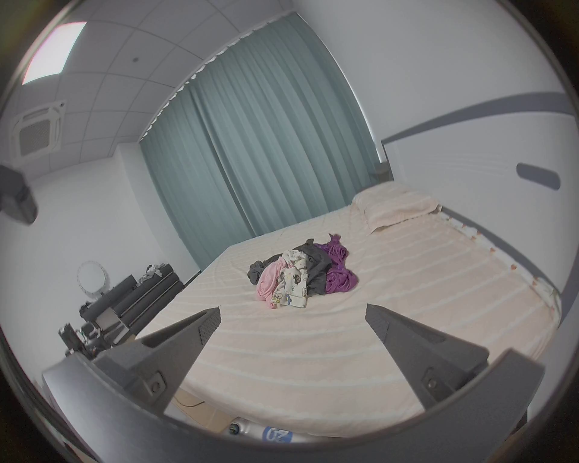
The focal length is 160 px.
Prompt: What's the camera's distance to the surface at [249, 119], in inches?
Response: The surface at [249, 119] sits about 60.4 inches away.

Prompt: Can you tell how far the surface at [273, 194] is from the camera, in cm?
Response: The surface at [273, 194] sits about 184.2 centimetres away.

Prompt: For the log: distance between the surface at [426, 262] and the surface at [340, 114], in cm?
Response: It's about 159.8 centimetres.

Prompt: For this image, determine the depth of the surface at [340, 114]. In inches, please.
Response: The depth is 52.6 inches.

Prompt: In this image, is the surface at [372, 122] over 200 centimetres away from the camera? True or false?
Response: False

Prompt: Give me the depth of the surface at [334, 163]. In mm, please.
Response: Approximately 1558 millimetres.

